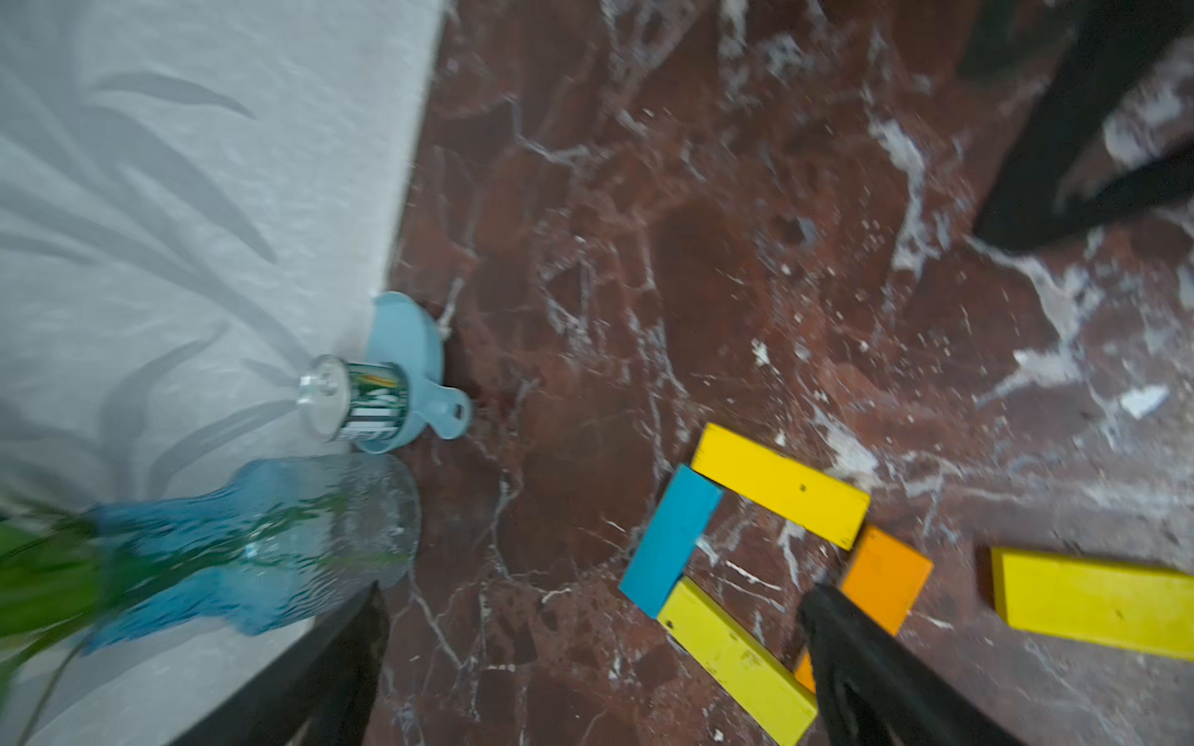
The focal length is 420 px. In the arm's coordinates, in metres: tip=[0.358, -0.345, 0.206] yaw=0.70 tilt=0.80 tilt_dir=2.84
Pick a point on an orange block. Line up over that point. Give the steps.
Orange block: pixel (888, 575)
Spot straight below the gripper: (744, 508)
Error right in the picture ≈ 0.070 m
Error up in the picture ≈ -0.026 m
Picture right, in the arm's axes = (cos(yaw), sin(yaw)) = (cos(0.70), sin(0.70)) = (0.765, 0.644)
Picture up, in the arm's axes = (-sin(yaw), cos(yaw)) = (-0.644, 0.765)
Move = error right × picture right + error up × picture up = 0.070 × (0.765, 0.644) + (-0.026) × (-0.644, 0.765) = (0.070, 0.025) m
Target = tip + move = (0.358, -0.345) + (0.070, 0.025) = (0.428, -0.320) m
Length of the move = √(0.070² + 0.025²) = 0.074 m
Lined up already (within 0.02 m)? 0.074 ≥ 0.02, so no
